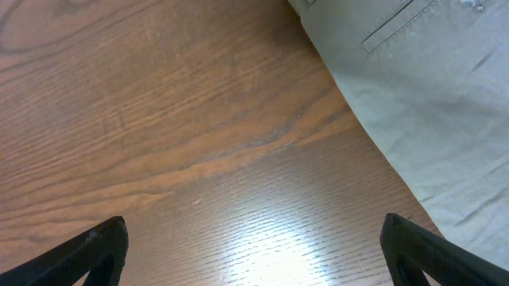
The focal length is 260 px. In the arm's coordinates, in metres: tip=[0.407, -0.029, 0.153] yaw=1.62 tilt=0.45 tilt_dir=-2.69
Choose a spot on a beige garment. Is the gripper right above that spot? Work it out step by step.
Beige garment: pixel (433, 135)
Going straight down, the gripper lands at: (283, 174)
Gap right in the picture ~ 0.124 m
Gap up in the picture ~ 0.038 m
Picture right, in the arm's axes = (cos(yaw), sin(yaw)) = (cos(1.62), sin(1.62)) = (-0.049, 0.999)
Picture up, in the arm's axes = (-sin(yaw), cos(yaw)) = (-0.999, -0.049)
Move = gap right * picture right + gap up * picture up = 0.124 * (-0.049, 0.999) + 0.038 * (-0.999, -0.049) = (-0.044, 0.122) m
Goal = tip + move = (0.407, -0.029) + (-0.044, 0.122) = (0.363, 0.093) m
Distance to move = sqrt((-0.044)**2 + 0.122**2) = 0.130 m
Lined up (within 0.02 m)? 0.130 >= 0.02, so no
